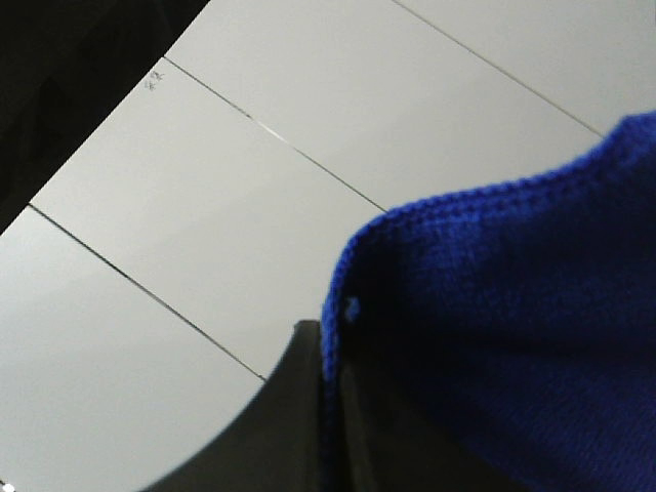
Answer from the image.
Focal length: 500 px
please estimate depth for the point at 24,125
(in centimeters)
277.0 centimetres

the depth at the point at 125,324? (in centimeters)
94.1 centimetres

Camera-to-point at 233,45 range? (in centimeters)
111.7 centimetres

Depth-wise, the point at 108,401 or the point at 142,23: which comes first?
the point at 108,401

